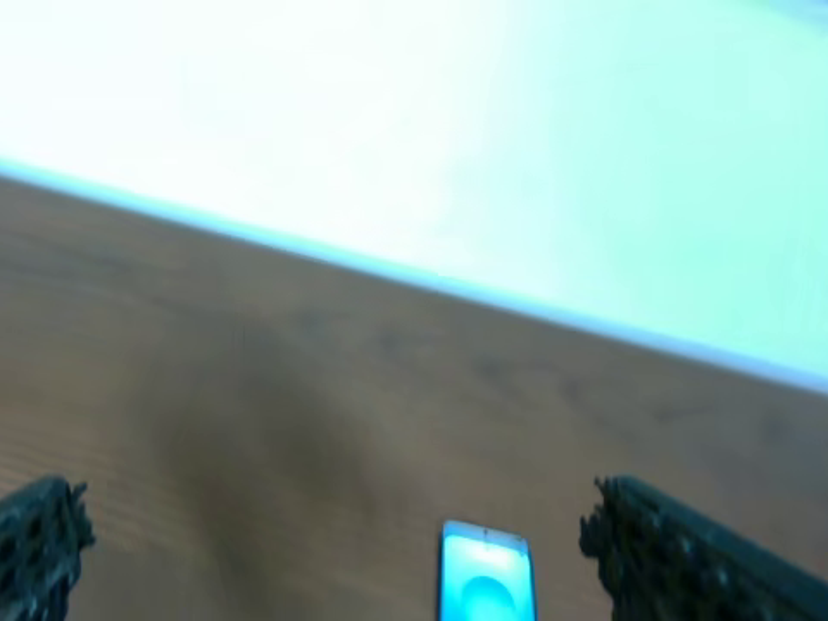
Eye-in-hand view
The distance from the fingertips to the phone at pixel (487,575) is 38 cm.
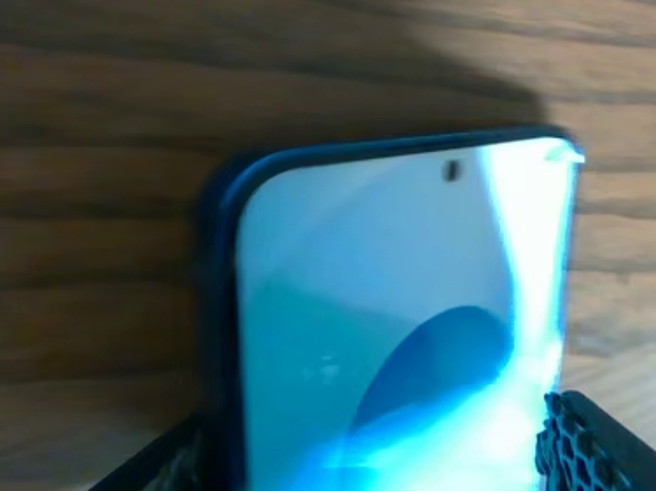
The distance from the fingertips to the phone at pixel (387,247) is 3 cm.
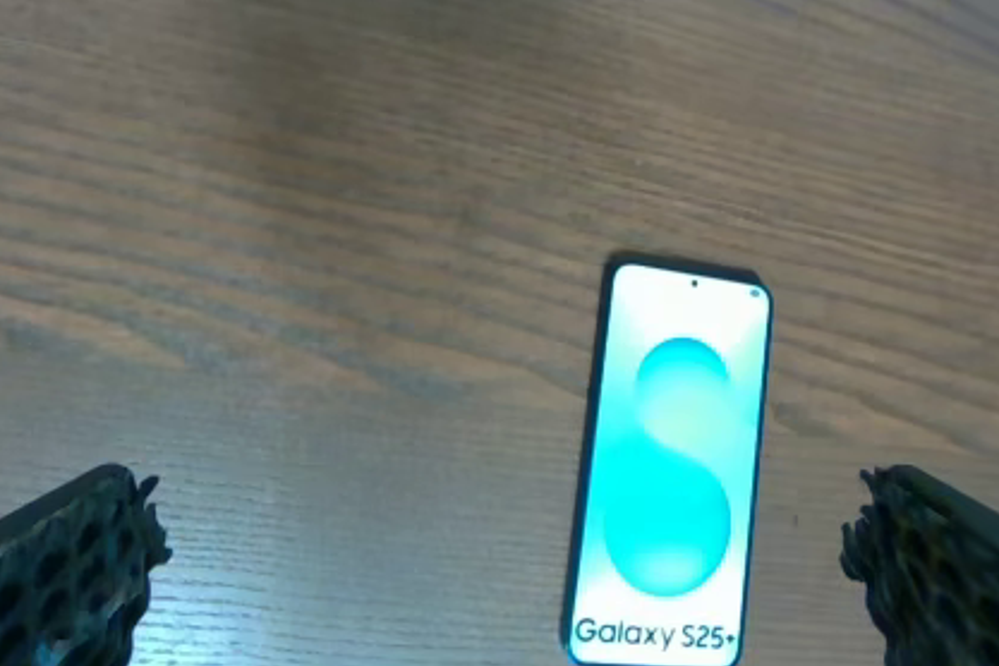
The distance from the fingertips to the phone at pixel (660,571) is 24 cm.
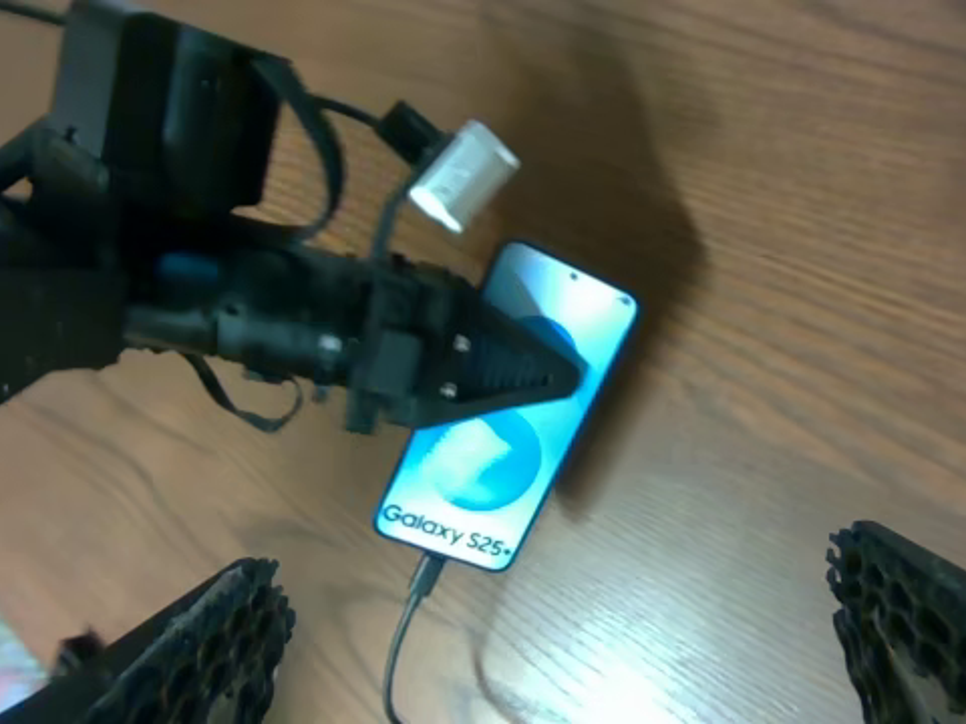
The distance from the fingertips to the phone at pixel (479,469) is 22 cm.
